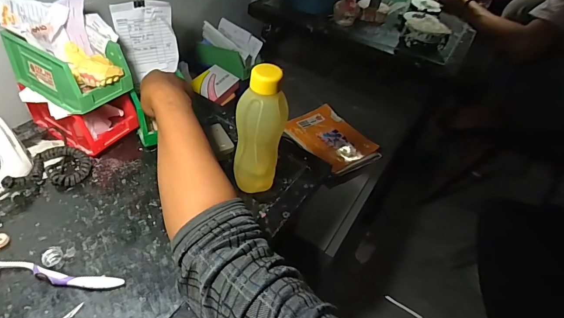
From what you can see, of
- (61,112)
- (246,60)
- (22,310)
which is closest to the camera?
(22,310)

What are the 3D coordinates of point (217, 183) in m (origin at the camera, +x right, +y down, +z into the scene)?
(-0.083, 0.031, 0.435)

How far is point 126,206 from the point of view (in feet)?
1.66

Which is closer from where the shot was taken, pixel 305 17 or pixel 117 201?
pixel 117 201

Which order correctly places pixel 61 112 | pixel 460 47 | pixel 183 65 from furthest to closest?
pixel 460 47 > pixel 183 65 > pixel 61 112

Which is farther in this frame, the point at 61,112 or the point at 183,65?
the point at 183,65

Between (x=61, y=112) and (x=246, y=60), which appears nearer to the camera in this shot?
(x=61, y=112)

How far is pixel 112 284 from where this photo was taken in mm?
417

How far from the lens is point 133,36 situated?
60.0 centimetres

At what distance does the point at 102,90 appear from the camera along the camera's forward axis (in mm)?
504

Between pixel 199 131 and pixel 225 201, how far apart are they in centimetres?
11.3

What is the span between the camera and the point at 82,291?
410mm

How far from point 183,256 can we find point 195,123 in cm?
18.0

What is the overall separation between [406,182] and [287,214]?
1.24 m

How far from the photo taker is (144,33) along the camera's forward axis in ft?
1.99

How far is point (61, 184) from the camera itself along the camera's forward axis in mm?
505

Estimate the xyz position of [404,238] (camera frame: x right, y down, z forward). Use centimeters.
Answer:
(57.9, 37.9, 175.1)

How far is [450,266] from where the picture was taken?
4.188 ft

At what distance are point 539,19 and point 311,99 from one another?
0.68 m

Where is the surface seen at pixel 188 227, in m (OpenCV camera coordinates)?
(-0.113, 0.081, 0.405)

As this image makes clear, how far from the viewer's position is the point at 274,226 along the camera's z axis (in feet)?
1.74

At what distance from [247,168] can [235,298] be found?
0.705 ft

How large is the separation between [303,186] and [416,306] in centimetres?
87.1
